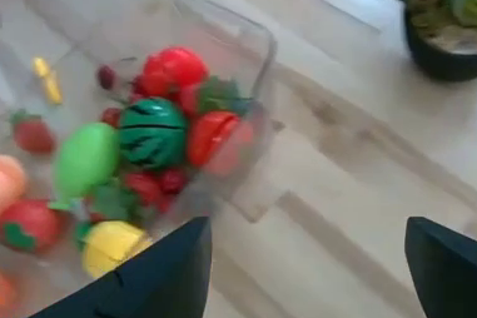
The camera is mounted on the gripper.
- Because of the produce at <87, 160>, which side of the frame is the risky lane, right or left?
- Left
- From the camera's view, is it untrue that the striped green melon is not to the right of the strawberry at <34, 137>?
- Yes
- Once the photo is flipped left to right, which side of the frame holds the striped green melon, right or left?
- Right
